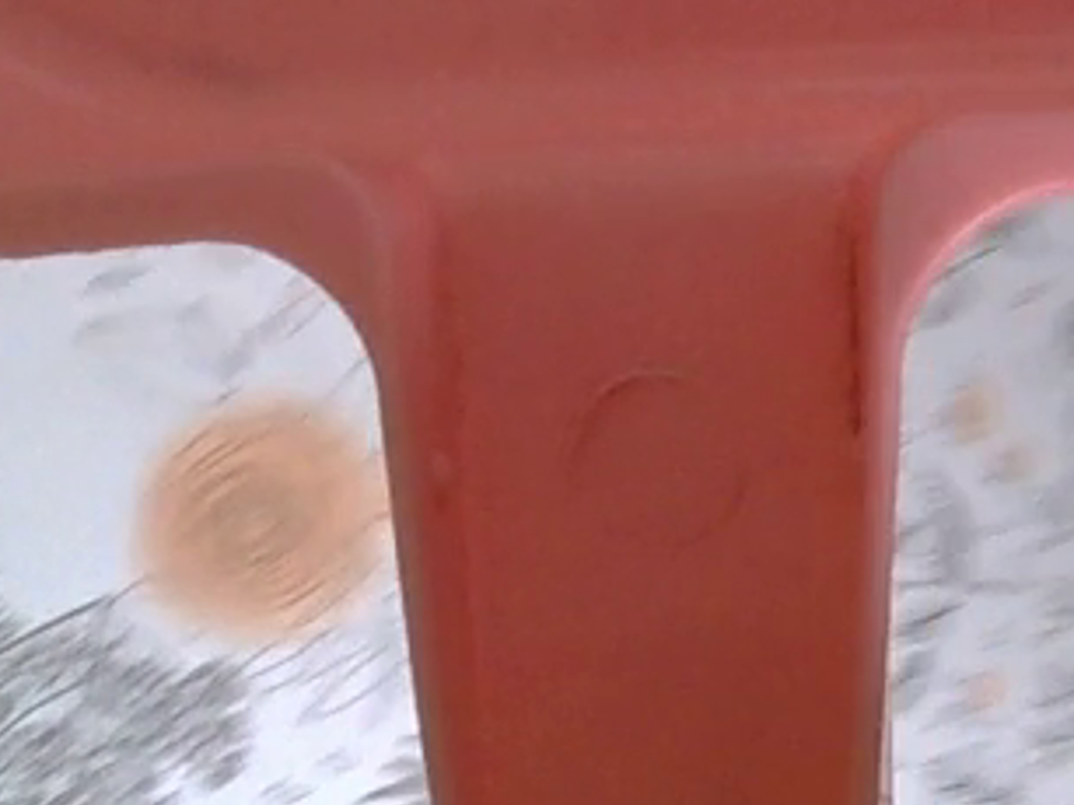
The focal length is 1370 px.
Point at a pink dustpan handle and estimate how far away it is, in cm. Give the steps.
Location: (634, 362)
Opposite edges: (428, 733), (879, 733)
Span in pixels = 879 - 428 = 451 px
Actual span ≈ 2.3 cm
Distance = focal length × actual span / span in pixels = 1370 × 2.3 / 451 = 7.0 cm
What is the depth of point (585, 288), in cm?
6.4
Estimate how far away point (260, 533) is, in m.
0.241
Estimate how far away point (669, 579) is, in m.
0.068
